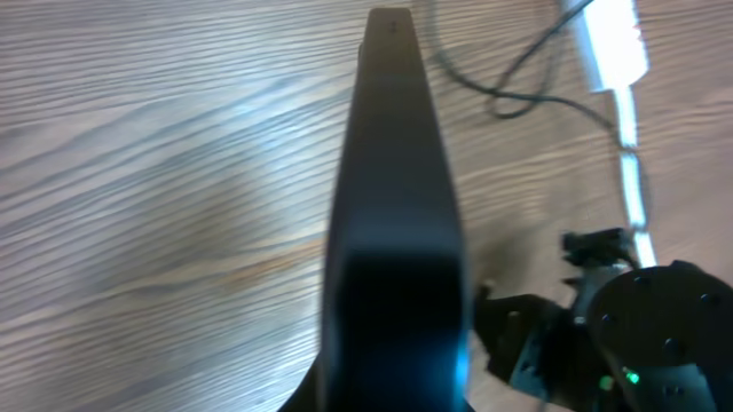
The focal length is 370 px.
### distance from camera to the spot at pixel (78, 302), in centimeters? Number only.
25.3

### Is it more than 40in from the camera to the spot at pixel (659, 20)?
No.

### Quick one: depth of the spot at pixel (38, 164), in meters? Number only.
0.242

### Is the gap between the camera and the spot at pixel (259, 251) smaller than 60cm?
Yes.

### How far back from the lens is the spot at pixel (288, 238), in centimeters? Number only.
30.2

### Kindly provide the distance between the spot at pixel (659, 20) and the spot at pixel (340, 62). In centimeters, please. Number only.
41.9

